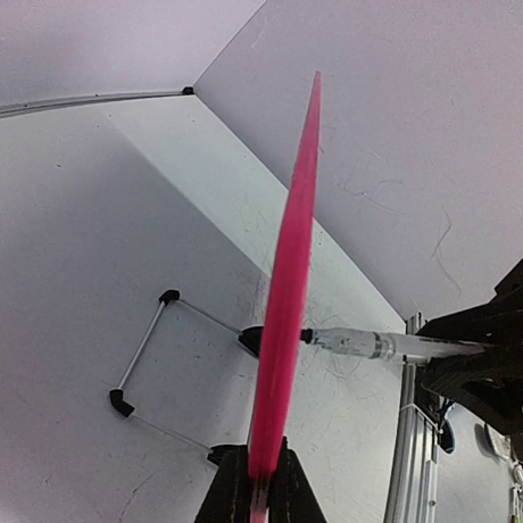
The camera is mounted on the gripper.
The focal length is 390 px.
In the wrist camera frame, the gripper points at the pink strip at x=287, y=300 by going up.
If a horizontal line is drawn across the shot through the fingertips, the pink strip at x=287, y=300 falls above it.
